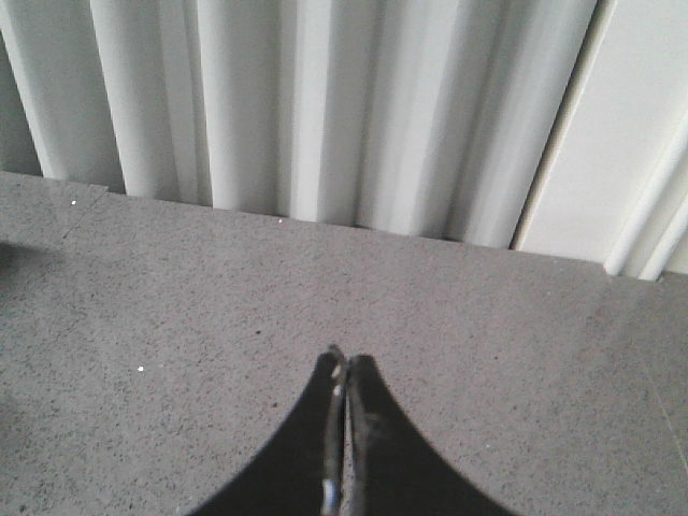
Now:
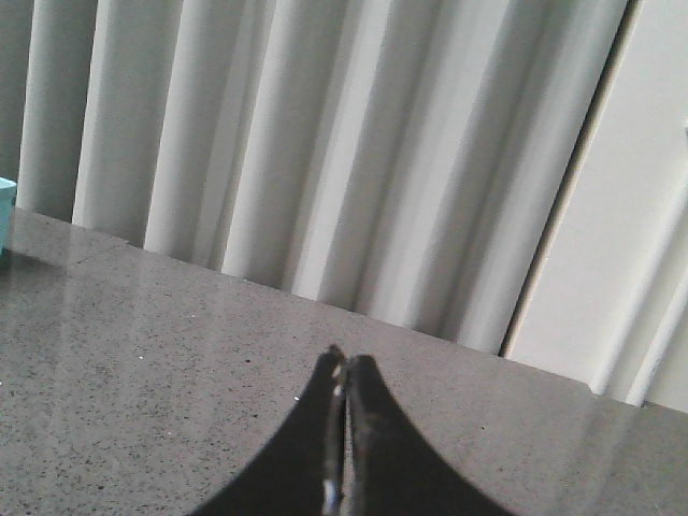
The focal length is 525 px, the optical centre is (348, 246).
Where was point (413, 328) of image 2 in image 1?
[420, 234]
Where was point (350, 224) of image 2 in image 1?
[338, 138]
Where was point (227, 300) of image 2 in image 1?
[225, 249]
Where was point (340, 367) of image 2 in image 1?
on the gripper
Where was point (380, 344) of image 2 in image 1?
[387, 268]
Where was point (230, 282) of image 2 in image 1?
[224, 220]
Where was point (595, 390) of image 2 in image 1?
[610, 271]
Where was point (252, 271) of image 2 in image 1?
[244, 199]
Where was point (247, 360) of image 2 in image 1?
[258, 331]
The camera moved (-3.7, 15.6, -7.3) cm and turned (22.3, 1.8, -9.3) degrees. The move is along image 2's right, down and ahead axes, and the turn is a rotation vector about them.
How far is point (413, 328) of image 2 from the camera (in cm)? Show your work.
In image 1: (420, 234)
Lens distortion: small
Without the rotation = (420, 234) rotated by (-22.3, -1.8, 9.3) degrees = (391, 458)
Disparity in y = 458 − 328 = 130 px
Pixels from centre = 458 − 246 = 212 px
Depth = (focal length × move down − pixels from centre × move ahead) / disparity = (525 × 15.6 − 212 × (-7.3)) / 130 = (8190 − (-1547.6)) / 130 = 9737.6 / 130 = 74.9 cm
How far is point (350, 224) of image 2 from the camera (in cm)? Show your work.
In image 1: (338, 138)
Lens distortion: small
Without the rotation = (338, 138) rotated by (-22.3, -1.8, 9.3) degrees = (322, 343)
Disparity in y = 343 − 224 = 119 px
Pixels from centre = 343 − 246 = 97 px
Depth = (focal length × move down − pixels from centre × move ahead) / disparity = (525 × 15.6 − 97 × (-7.3)) / 119 = (8190 − (-708.1)) / 119 = 8898.1 / 119 = 74.8 cm
